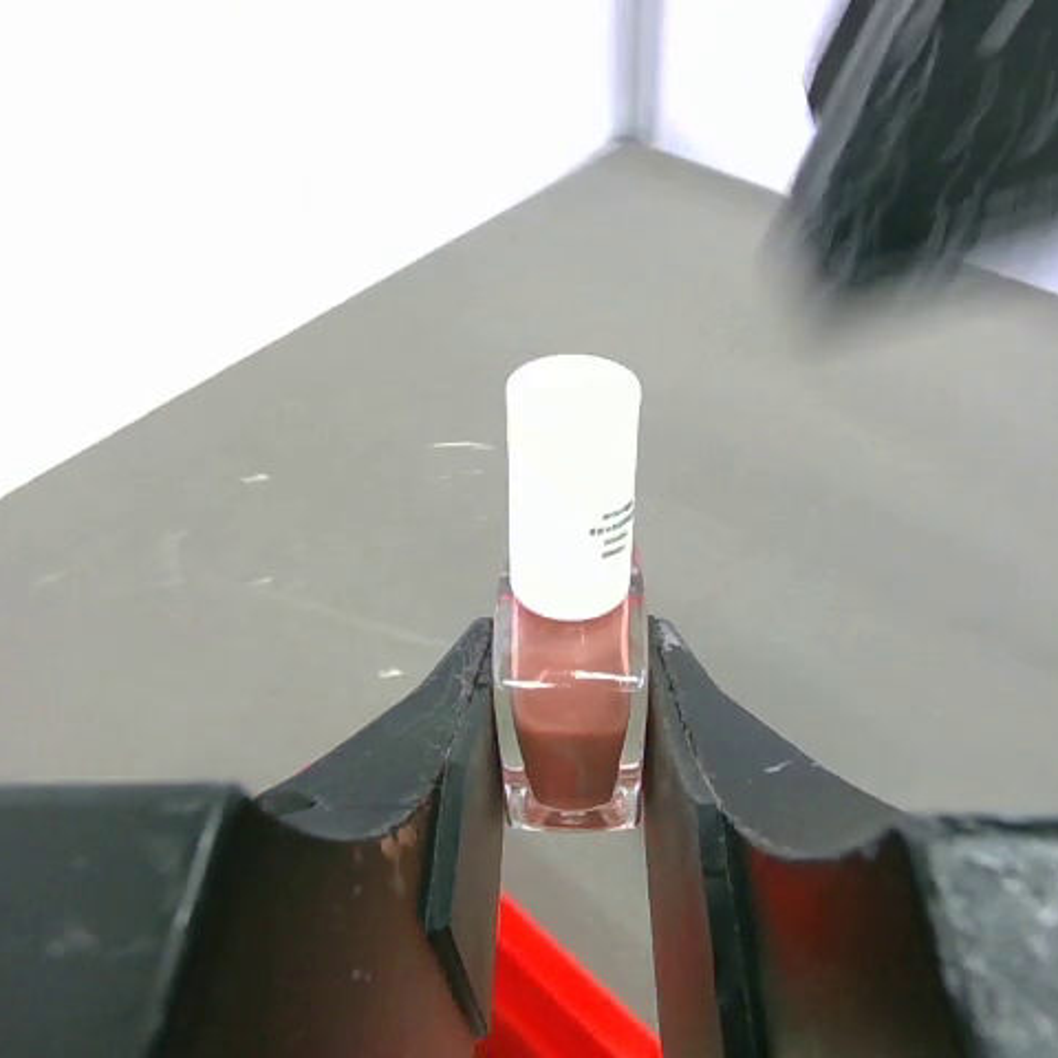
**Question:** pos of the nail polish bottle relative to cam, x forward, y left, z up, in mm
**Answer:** 110, 0, -12

